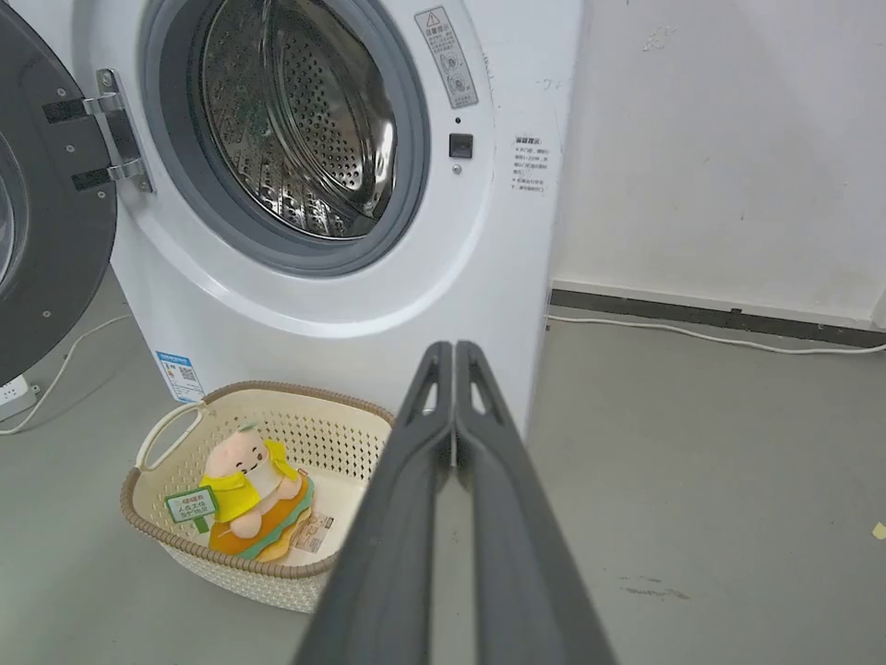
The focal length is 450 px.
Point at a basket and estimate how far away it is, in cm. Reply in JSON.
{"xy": [331, 428], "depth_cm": 64.7}
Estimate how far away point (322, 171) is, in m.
0.821
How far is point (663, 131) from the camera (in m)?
0.821
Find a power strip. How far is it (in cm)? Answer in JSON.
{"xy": [4, 407], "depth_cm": 81.5}
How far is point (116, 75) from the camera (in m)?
0.494
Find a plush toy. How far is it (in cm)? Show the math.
Pixel: (262, 490)
Endpoints: (205, 471), (298, 522)
Apparent size = sqrt((298 - 205)**2 + (522 - 471)**2) = 106 px
Real size ~ 13.4 cm
Depth = focal length * real size / apparent size = 450 * 13.4 / 106 = 56.9 cm
